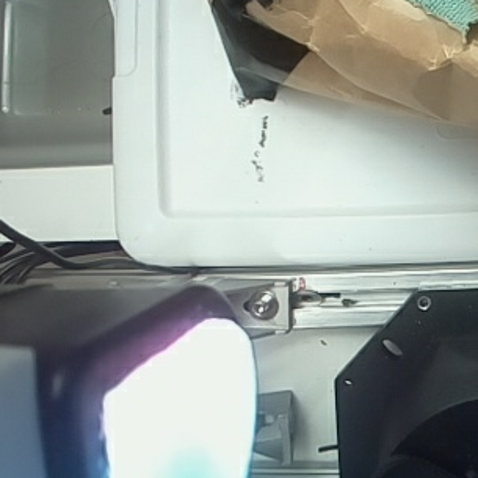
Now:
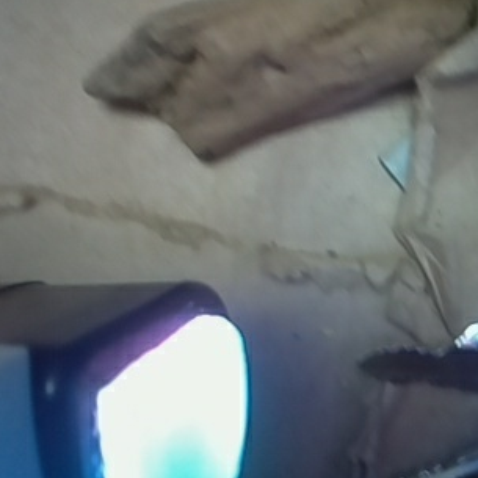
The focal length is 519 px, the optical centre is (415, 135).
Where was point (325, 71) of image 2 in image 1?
out of view
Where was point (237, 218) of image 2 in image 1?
out of view
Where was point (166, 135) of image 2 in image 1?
out of view
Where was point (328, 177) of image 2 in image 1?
out of view
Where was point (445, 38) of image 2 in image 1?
out of view
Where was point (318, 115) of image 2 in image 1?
out of view
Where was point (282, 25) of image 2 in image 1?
out of view
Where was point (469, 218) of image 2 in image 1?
out of view
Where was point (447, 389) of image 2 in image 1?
out of view
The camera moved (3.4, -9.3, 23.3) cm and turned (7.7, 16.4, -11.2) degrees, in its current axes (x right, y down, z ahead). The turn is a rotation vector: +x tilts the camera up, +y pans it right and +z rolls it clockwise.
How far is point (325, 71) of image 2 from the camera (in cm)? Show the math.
Match in image 1: out of view, so can't triangulate
Depth by eye ≈ 8.3 cm
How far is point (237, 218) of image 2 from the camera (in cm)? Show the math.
Match in image 1: out of view, so can't triangulate
Depth by eye ≈ 9.0 cm
